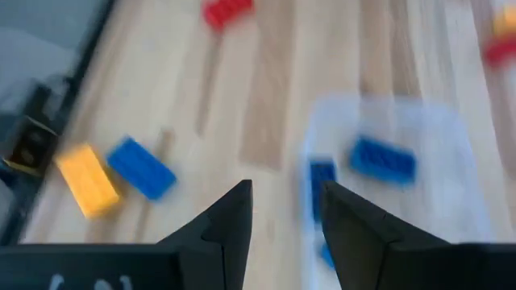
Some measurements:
<question>Imagine someone sliding the red block at 215,18 over to the yellow block at 502,17. Right or left, in the image?</question>
<answer>right</answer>
<question>If the robot picked up the yellow block at 502,17, which horizontal direction would it need to carry it to reach the blue block at 133,162?</question>
<answer>left</answer>
<question>Depth check: is the blue block at 133,162 closer to or farther from the camera than the yellow block at 502,17 is? Answer closer or farther.</question>
<answer>closer</answer>
<question>Direction check: does moving the yellow-orange block at 93,192 to the yellow block at 502,17 mean going left or right in the image?</question>
<answer>right</answer>
<question>Is the width of the blue block at 133,162 smaller than 78 millimeters?</question>
<answer>yes</answer>
